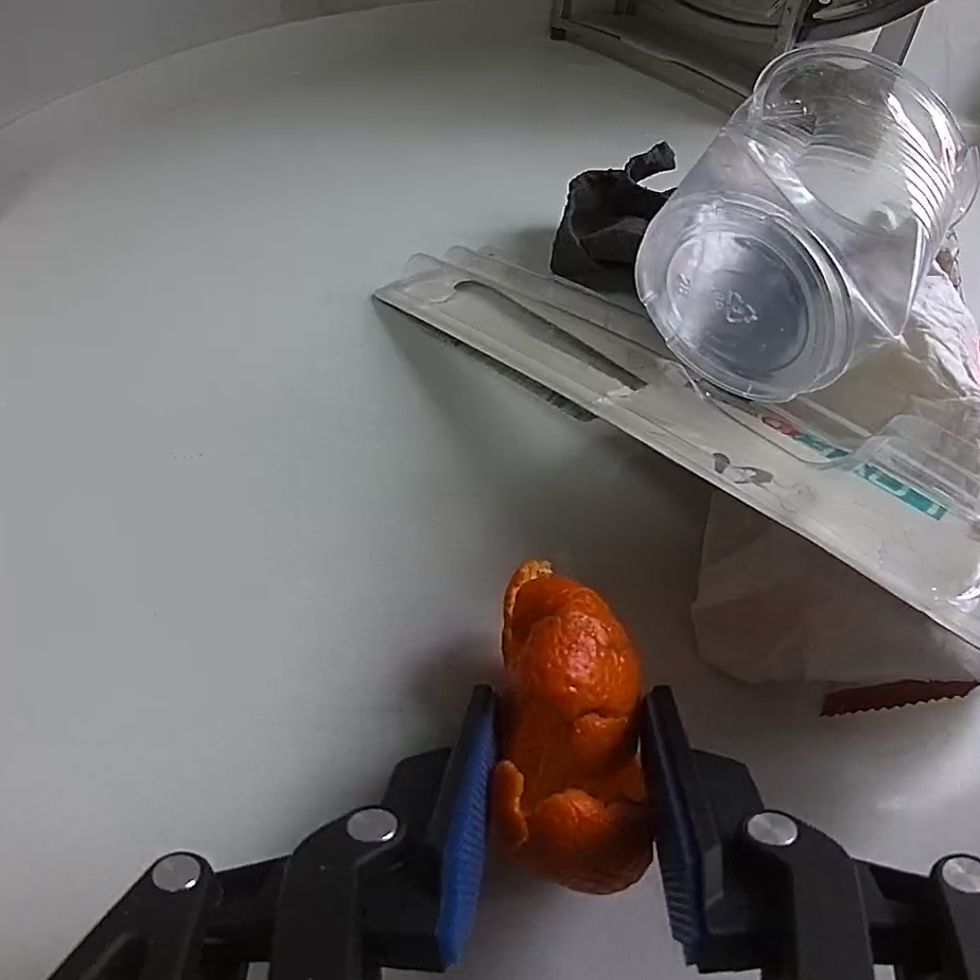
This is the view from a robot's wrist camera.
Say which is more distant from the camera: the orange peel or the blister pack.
the blister pack
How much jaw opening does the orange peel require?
roughly 0.024 m
